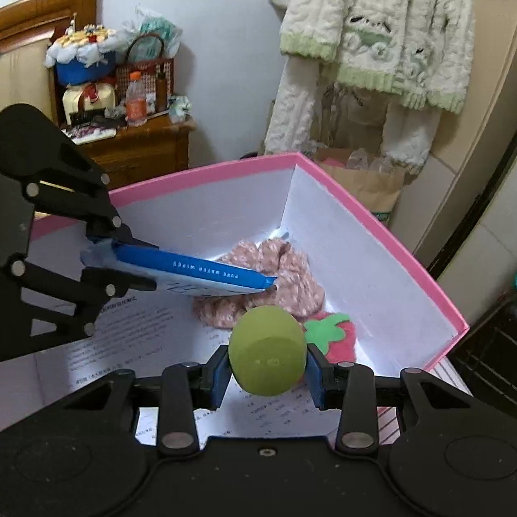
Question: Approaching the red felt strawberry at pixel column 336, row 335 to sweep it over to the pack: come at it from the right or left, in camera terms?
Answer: right

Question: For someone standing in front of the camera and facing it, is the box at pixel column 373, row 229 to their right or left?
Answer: left

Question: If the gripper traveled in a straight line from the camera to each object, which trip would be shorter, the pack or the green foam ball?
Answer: the green foam ball

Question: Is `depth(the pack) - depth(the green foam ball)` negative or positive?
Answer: positive

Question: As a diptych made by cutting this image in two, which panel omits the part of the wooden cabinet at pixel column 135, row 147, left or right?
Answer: right

